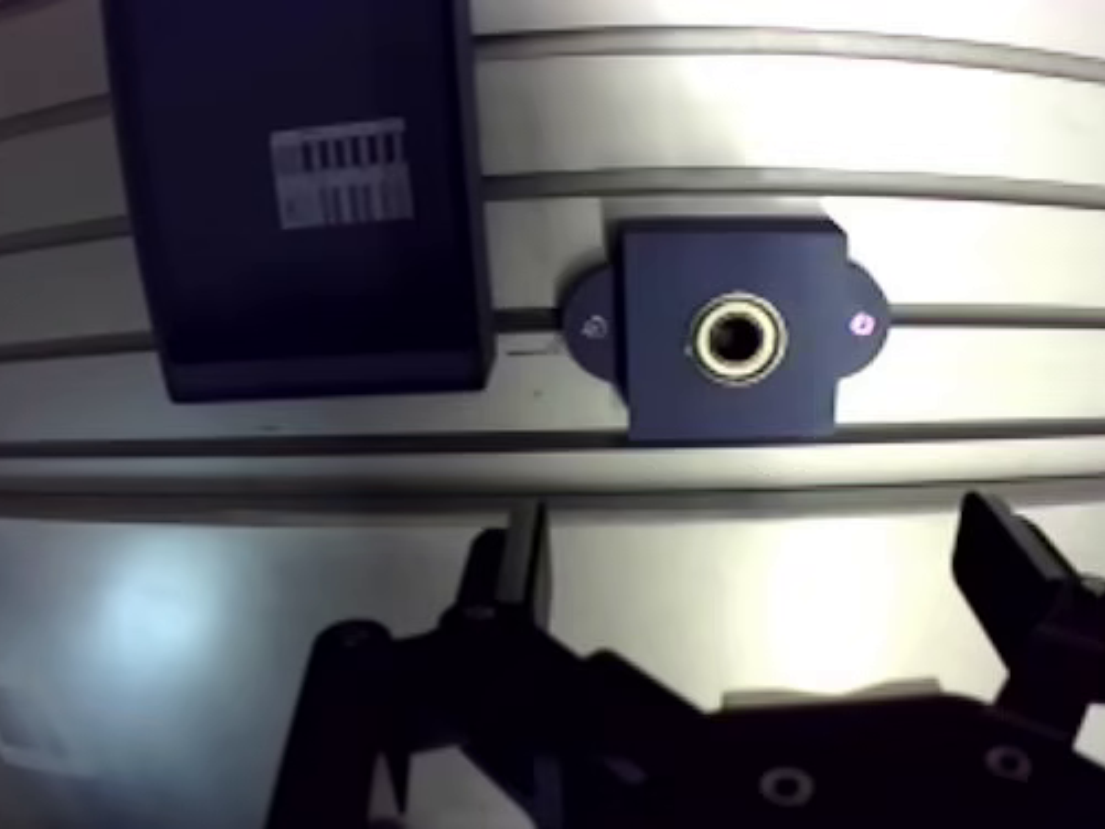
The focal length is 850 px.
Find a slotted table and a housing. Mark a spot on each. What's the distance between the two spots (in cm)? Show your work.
Slotted table: at (1044, 241), depth ≈ 28.9 cm
Housing: at (786, 267), depth ≈ 27.2 cm
Gap in the image plane ≈ 11.0 cm
Depth gap = 28.9 − 27.2 = 1.7 cm
Distance = √(gap in the image plane² + depth gap²) = √(11.0² + 1.7²) = 11.1 cm
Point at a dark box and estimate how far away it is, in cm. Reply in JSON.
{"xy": [296, 287], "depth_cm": 29.5}
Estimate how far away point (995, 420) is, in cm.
32.8
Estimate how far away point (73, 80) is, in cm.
26.2
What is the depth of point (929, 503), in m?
0.333
